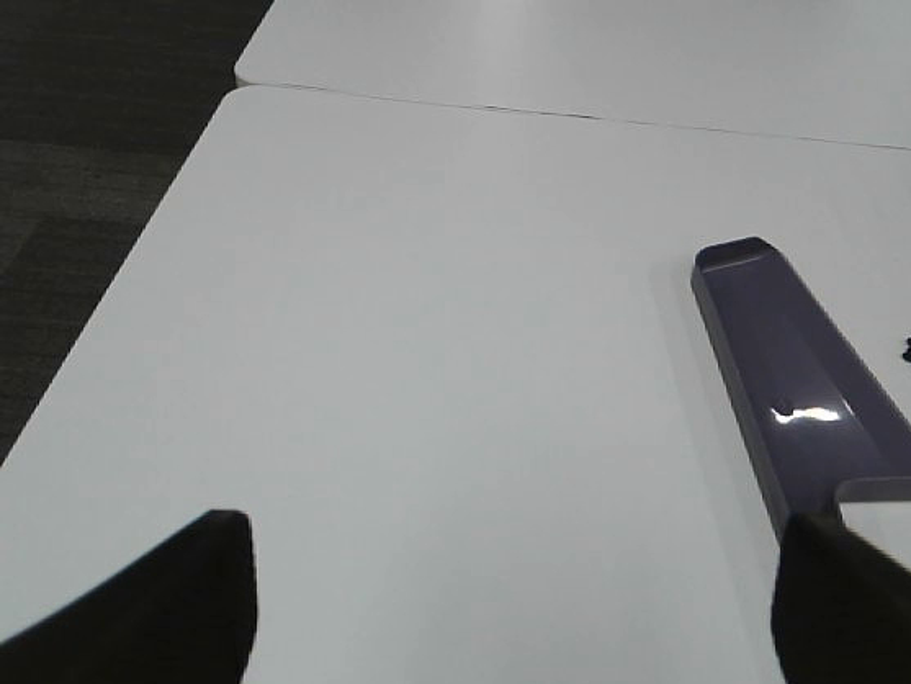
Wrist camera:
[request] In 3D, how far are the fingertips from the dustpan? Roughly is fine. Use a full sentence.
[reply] From the fingertips, the distance to the dustpan comes to 40 cm.
